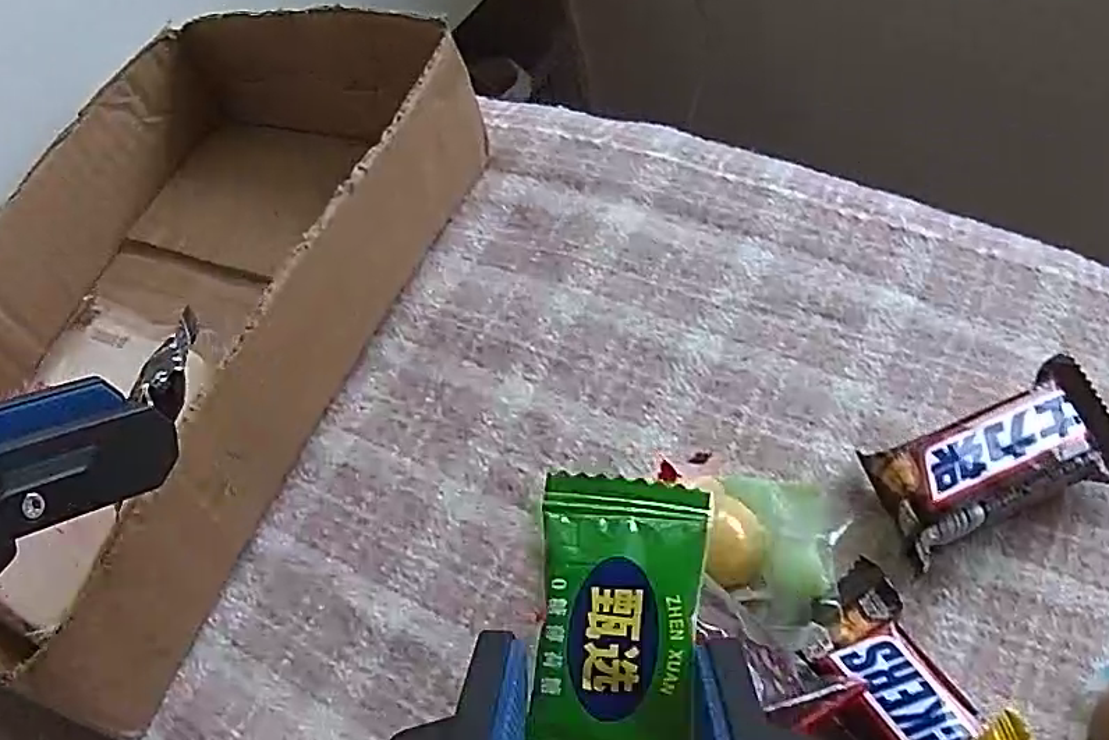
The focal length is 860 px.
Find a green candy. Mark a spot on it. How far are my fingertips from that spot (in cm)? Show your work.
Where the fingertips would meet: at (603, 680), depth ≈ 12.9 cm
Green candy: at (626, 548), depth ≈ 12.3 cm
Forward = object depth − fingertip depth = 12.3 − 12.9 = -0.6 cm
Right of the fingertips ≈ 0.3 cm
Down from the fingertips ≈ -2.2 cm
Straight-line distance = √(forward² + right² + down²) = √((-0.6)² + 0.3² + (-2.2)²) = 2.3 cm
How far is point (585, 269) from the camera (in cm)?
28.8
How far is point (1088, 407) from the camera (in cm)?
21.7
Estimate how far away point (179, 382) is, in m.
0.187
